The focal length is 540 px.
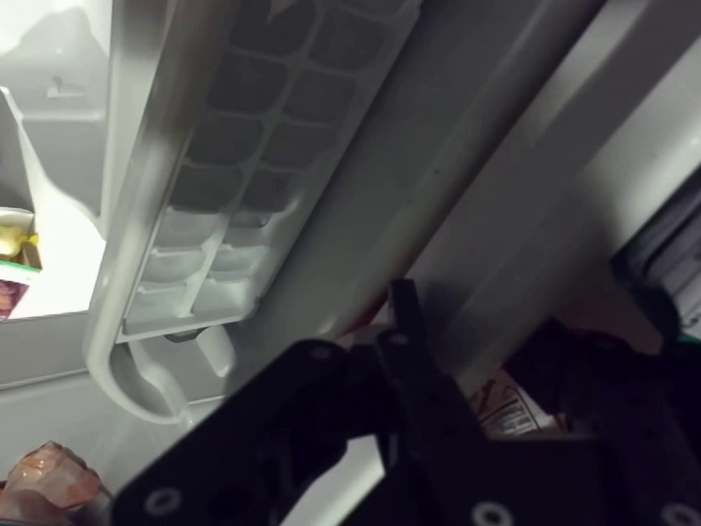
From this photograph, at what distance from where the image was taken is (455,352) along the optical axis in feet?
0.48

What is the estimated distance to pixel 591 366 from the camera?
0.378 ft

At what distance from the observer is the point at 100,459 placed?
24.96 inches

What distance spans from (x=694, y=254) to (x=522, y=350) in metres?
0.05

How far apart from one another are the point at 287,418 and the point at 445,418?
2.9 cm

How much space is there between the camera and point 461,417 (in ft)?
0.30

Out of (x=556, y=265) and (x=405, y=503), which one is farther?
(x=556, y=265)

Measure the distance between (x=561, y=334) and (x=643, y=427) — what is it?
0.138ft

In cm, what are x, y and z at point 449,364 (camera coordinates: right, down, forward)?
(2.8, 2.8, 14.8)

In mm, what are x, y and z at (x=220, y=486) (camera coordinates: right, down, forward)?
(-20, 35, 83)

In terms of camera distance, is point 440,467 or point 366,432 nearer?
point 440,467

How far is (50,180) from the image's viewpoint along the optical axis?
0.57 meters

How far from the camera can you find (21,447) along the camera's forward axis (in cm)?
52.6

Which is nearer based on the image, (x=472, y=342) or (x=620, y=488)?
(x=620, y=488)

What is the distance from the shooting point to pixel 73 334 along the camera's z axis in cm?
53.2

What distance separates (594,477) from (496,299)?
5.7 cm

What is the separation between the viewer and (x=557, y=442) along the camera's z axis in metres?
0.10

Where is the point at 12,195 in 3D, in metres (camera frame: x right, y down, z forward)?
(-0.569, -0.114, 0.913)

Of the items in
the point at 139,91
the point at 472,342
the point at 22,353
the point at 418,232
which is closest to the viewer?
the point at 472,342

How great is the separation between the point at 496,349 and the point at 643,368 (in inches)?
1.41

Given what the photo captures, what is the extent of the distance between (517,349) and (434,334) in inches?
0.90

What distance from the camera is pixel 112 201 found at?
1.712ft

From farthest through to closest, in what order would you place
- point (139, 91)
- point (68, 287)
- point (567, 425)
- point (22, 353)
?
1. point (68, 287)
2. point (22, 353)
3. point (139, 91)
4. point (567, 425)
